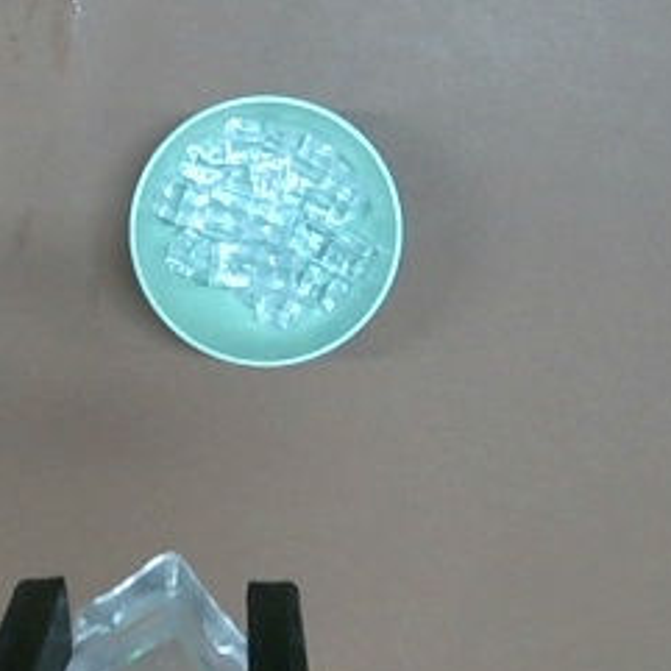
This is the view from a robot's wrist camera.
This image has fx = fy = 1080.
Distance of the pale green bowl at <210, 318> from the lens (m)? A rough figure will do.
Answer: It's 0.56 m away.
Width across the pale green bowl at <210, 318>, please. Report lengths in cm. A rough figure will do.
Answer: Around 14 cm across.
